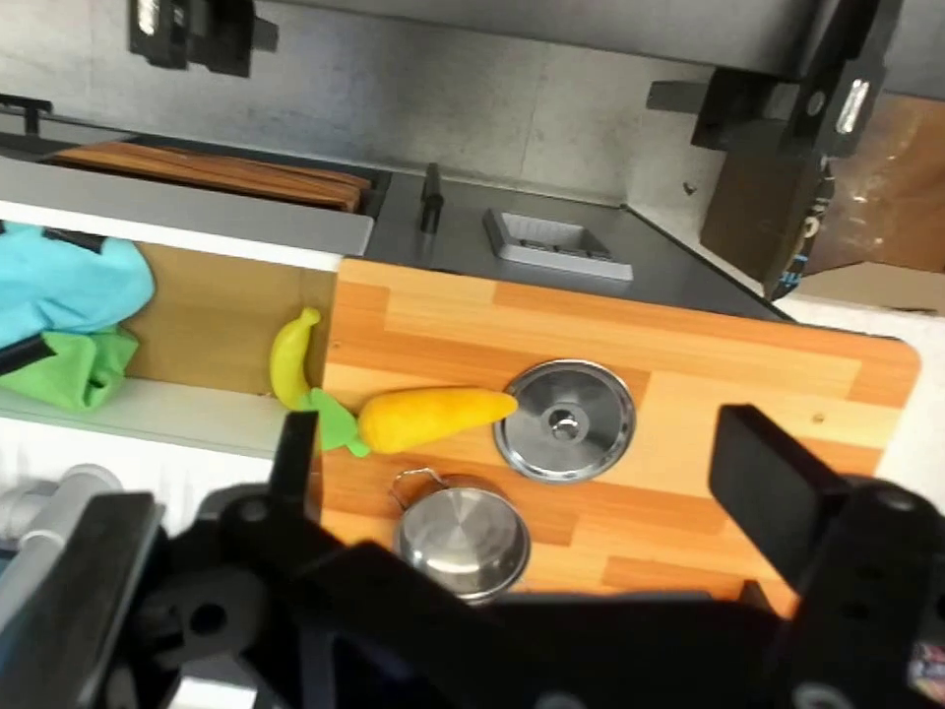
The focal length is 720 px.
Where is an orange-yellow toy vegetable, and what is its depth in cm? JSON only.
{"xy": [428, 416], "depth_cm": 48.6}
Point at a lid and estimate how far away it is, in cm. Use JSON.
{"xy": [565, 421], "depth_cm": 51.5}
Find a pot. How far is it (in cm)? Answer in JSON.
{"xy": [462, 536], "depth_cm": 53.5}
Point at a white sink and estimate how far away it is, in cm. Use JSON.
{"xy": [111, 225], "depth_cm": 53.6}
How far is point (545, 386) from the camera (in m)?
0.506
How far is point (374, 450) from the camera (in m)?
0.492
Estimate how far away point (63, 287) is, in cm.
55.0
